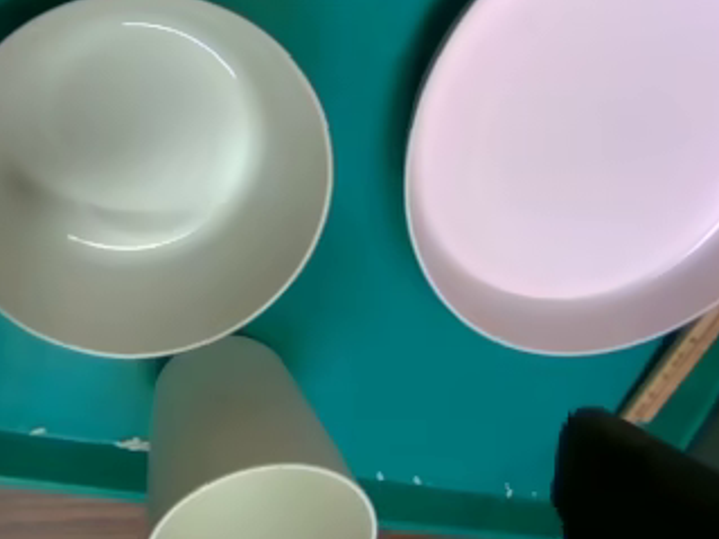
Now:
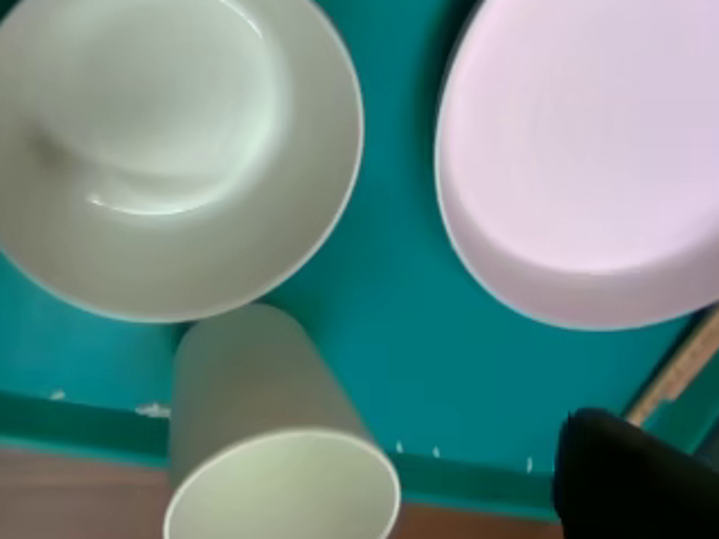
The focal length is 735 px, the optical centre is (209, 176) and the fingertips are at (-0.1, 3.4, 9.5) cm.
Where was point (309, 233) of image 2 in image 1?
[283, 268]
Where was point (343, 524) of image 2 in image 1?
out of view
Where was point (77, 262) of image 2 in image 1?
[54, 299]
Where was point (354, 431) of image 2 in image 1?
[330, 465]
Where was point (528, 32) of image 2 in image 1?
[494, 68]
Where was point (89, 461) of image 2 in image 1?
[69, 496]
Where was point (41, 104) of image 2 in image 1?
[17, 144]
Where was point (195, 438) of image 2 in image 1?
[173, 475]
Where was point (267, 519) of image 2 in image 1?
out of view
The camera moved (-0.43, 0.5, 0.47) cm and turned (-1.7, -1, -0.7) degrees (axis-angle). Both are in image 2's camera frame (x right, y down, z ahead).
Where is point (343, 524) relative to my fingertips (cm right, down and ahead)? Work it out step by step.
Match in image 1: out of view, so can't triangulate
Depth ≈ 24.6 cm
Right of the camera = (x - centre x) * depth / focal length = (343 - 209) * 24.6 / 735 = 4.5 cm
Down from the camera = (y - centre y) * depth / focal length = (524 - 176) * 24.6 / 735 = 11.6 cm
From the fingertips = (right, down, depth) - fingertips = (4.5, 11.6, 24.6) - (-0.1, 3.4, 9.5) = (4.6, 8.2, 15.1) cm
Between the fingers? no
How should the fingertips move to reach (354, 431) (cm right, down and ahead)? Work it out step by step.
Match in image 1: (330, 465)
Lens distortion: small
Corrected for the turn = (330, 465) rotated by (1.7, 1, 0.7) degrees = (338, 442)
Shift in x = 338 - 354 = -16 px
Pixels from centre = 338 - 209 = 129 px
Depth = (focal length * move right - pixels from centre * move ahead) / shift = (735 * (-0.43) - 129 * 0.47) / (-16) = (-316.05 - 60.63) / (-16) = -376.68 / (-16) = 23.5 cm
Right of the camera = (x - centre x) * depth / focal length = (354 - 209) * 23.5 / 735 = 4.6 cm
Down from the camera = (y - centre y) * depth / focal length = (431 - 176) * 23.5 / 735 = 8.2 cm
From the fingertips = (right, down, depth) - fingertips = (4.6, 8.2, 23.5) - (-0.1, 3.4, 9.5) = (4.7, 4.8, 14.0) cm
Between the fingers? no
